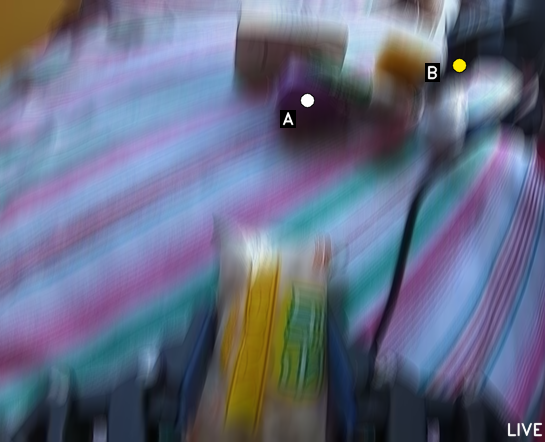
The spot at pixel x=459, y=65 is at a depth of 16.2 cm.
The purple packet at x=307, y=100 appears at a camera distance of 19.2 cm.
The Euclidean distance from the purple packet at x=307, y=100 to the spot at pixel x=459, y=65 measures 11.3 cm.
